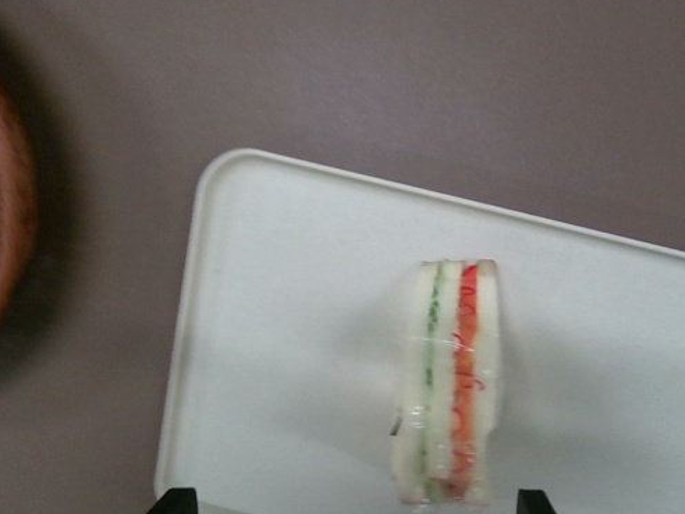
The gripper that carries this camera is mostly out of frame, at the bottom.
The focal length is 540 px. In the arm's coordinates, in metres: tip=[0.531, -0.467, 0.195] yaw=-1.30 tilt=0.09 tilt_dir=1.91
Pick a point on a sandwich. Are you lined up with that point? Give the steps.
Sandwich: pixel (450, 386)
Going straight down, the gripper lands at: (399, 381)
Gap right in the image: about 0.027 m
Gap up in the image: about 0.000 m
Image right, in the arm's axes = (cos(yaw), sin(yaw)) = (cos(-1.30), sin(-1.30)) = (0.267, -0.964)
Image up, in the arm's axes = (-sin(yaw), cos(yaw)) = (0.964, 0.267)
Move = gap right * image right + gap up * image up = 0.027 * (0.267, -0.964) + 0.000 * (0.964, 0.267) = (0.007, -0.026) m
Target = tip + move = (0.531, -0.467) + (0.007, -0.026) = (0.538, -0.493) m
Distance to move = sqrt(0.007^2 + (-0.026)^2) = 0.027 m
Lined up (within 0.02 m)? 0.027 >= 0.02, so no
